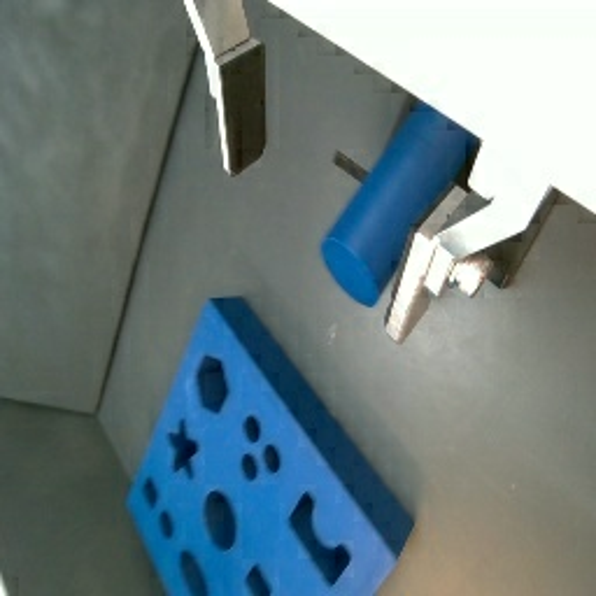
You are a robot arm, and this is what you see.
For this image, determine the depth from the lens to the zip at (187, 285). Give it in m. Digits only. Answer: No zip visible
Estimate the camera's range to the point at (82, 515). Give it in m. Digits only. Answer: 0.457
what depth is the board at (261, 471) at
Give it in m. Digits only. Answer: 0.318
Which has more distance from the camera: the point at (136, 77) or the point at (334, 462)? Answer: point at (136, 77)
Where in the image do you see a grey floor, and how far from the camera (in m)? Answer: (117, 210), 0.455 metres
